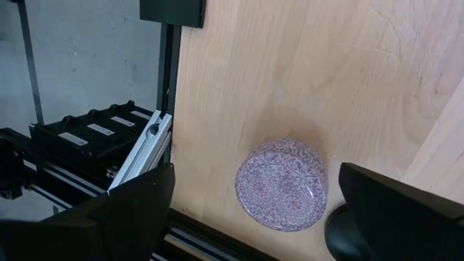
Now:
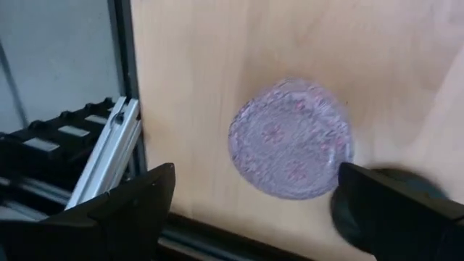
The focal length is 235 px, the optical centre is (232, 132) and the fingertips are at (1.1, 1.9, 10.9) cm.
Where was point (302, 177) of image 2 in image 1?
[297, 209]
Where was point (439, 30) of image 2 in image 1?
[424, 100]
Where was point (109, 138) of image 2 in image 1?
[144, 144]
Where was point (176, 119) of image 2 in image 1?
[202, 136]
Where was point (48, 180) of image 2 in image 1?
[74, 170]
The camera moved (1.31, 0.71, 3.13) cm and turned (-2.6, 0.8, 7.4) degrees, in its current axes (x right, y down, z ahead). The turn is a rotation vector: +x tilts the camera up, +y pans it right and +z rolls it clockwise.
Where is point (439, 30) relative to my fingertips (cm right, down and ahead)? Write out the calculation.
In image 1: (424, 100)
Lens distortion: small
With the camera's turn undone = (424, 100) rotated by (2.6, -0.8, -7.4) degrees = (414, 65)
Parallax in y = 65 - 30 = 35 px
Pixels from centre = 65 - 132 = -67 px
Depth = (focal length · move down - pixels from centre · move ahead) / parallax = (235 · 0.71 - (-67) · 3.13) / 35 = (166.85 - (-209.71)) / 35 = 376.56 / 35 = 10.8 cm
Right of the camera = (x - centre x) · depth / focal length = (439 - 232) · 10.8 / 235 = 9.5 cm
Down from the camera = (y - centre y) · depth / focal length = (30 - 132) · 10.8 / 235 = -4.7 cm
From the fingertips = (right, down, depth) - fingertips = (9.5, -4.7, 10.8) - (1.1, 1.9, 10.9) = (8.4, -6.6, -0.1) cm
Is that point where the fingertips would close? no
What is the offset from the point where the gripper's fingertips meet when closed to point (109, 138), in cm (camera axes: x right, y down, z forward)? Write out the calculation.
In image 1: (144, 144)
Lens distortion: small
With the camera's turn undone = (144, 144) rotated by (2.6, -0.8, -7.4) degrees = (142, 145)
Parallax in x = 142 - 109 = 33 px
Pixels from centre = 142 - 232 = -90 px
Depth = (focal length · move right - pixels from centre · move ahead) / parallax = (235 · 1.31 - (-90) · 3.13) / 33 = (307.85 - (-281.7)) / 33 = 589.55 / 33 = 17.9 cm
Right of the camera = (x - centre x) · depth / focal length = (109 - 232) · 17.9 / 235 = -9.4 cm
Down from the camera = (y - centre y) · depth / focal length = (138 - 132) · 17.9 / 235 = 0.5 cm
From the fingertips = (right, down, depth) - fingertips = (-9.4, 0.5, 17.9) - (1.1, 1.9, 10.9) = (-10.5, -1.4, 7.0) cm
Is that point where the fingertips would close? no
